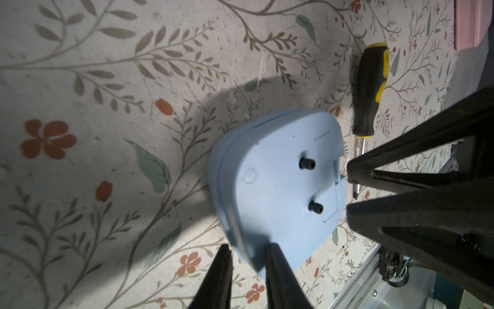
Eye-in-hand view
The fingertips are 3 centimeters off the table.
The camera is 10 centimeters above the table.
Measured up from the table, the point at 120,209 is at 0 centimeters.
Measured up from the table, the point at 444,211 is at 9 centimeters.
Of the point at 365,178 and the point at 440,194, the point at 440,194 is higher.
